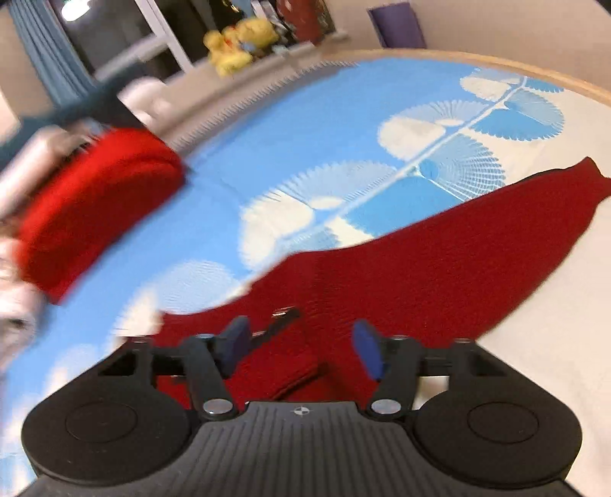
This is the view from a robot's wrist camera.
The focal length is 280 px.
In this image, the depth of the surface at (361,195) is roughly 38.9 centimetres.
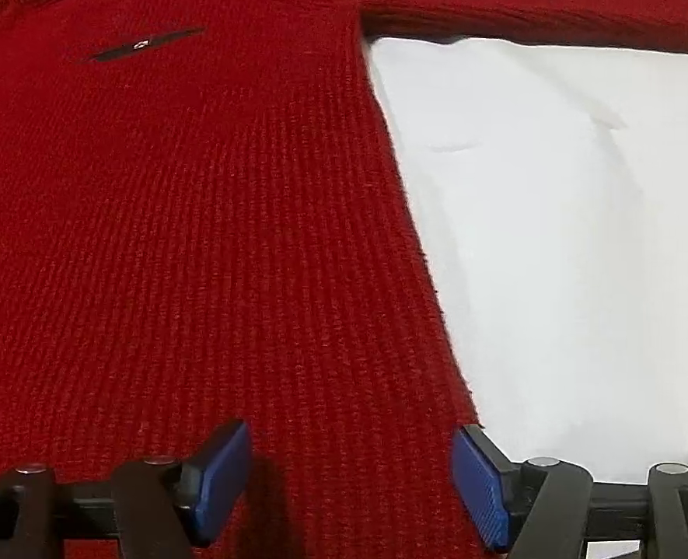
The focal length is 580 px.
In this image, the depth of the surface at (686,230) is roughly 23.1 centimetres.
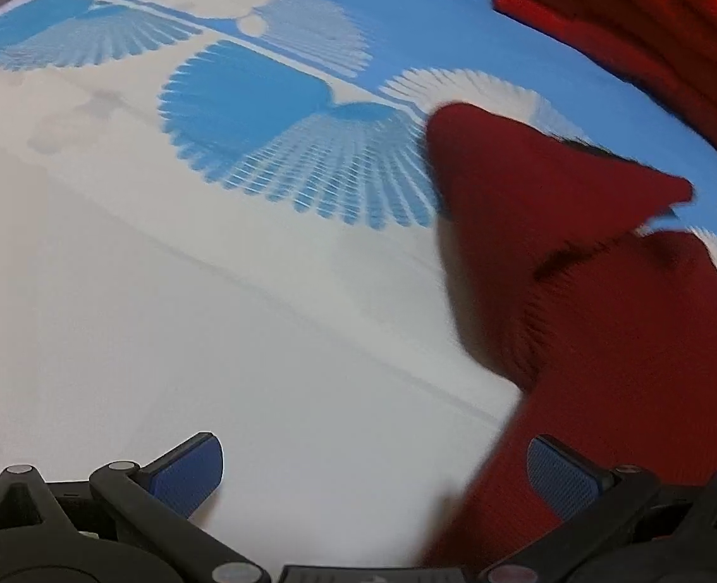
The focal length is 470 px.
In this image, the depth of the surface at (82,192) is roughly 24.3 centimetres.
